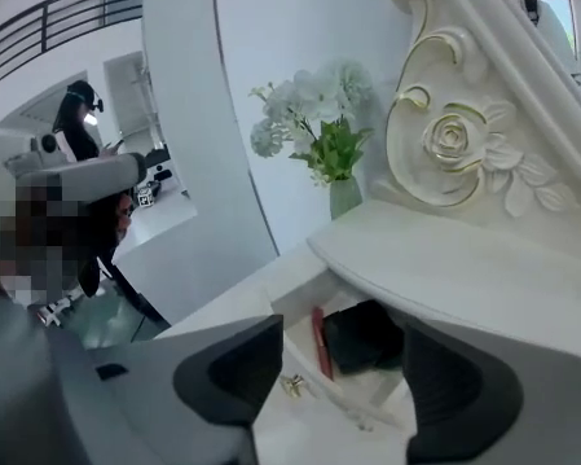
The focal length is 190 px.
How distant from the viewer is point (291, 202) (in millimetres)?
604

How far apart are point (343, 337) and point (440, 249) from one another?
13.2cm

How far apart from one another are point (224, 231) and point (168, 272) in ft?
0.893

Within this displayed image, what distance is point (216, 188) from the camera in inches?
28.51

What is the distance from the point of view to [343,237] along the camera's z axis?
21.8 cm

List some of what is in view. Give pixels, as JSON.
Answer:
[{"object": "single open drawer", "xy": [290, 338]}]

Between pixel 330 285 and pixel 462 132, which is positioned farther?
pixel 330 285

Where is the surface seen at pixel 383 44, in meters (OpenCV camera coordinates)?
(0.108, -0.250, 0.174)

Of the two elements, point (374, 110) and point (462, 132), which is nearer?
point (462, 132)

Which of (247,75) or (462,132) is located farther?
(247,75)

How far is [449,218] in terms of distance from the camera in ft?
0.581

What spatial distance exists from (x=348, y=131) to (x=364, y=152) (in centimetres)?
5.6

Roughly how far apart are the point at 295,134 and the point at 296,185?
1.161 ft

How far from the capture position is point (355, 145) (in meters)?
0.234

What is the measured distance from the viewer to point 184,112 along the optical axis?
56.6cm

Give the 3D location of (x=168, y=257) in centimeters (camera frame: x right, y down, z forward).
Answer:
(-46.3, 9.4, 72.1)

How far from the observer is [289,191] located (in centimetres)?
57.9

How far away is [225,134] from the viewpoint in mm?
662
